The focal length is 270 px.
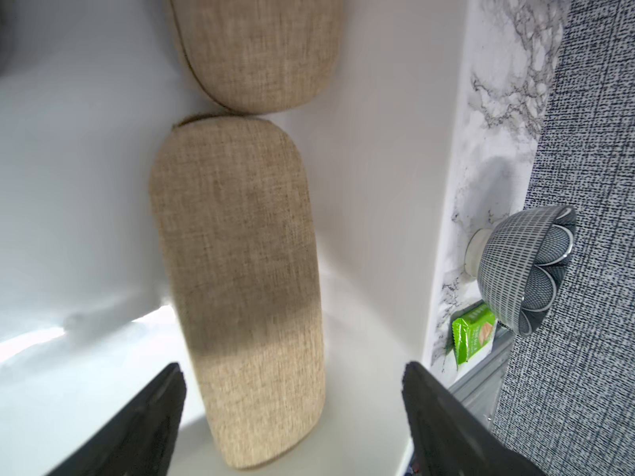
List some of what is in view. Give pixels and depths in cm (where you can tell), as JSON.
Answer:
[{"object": "white storage box", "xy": [369, 165]}, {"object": "tan case", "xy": [241, 268], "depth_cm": 9.7}]

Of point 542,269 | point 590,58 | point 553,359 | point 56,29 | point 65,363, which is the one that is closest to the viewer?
point 56,29

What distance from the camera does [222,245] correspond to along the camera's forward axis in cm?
9.1

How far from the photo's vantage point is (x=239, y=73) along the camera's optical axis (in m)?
0.08

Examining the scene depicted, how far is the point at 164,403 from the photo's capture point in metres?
0.08

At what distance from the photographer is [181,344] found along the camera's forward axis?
0.404ft

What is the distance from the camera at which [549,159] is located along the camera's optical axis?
1.222ft

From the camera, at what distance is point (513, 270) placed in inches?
9.23

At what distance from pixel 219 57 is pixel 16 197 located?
7.6 cm

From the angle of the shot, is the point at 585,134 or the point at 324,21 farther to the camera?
the point at 585,134

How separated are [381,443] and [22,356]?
15.4 centimetres

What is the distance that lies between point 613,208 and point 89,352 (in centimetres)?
53.0

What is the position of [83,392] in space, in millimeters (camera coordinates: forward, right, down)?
(102, -95, 59)

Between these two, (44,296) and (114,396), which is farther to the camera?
(114,396)

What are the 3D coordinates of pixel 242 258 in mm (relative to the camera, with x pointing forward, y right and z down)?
(96, -28, 7)

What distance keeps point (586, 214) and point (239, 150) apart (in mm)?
477

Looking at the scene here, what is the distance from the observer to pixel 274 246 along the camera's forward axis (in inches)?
4.07

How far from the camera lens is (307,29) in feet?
0.29
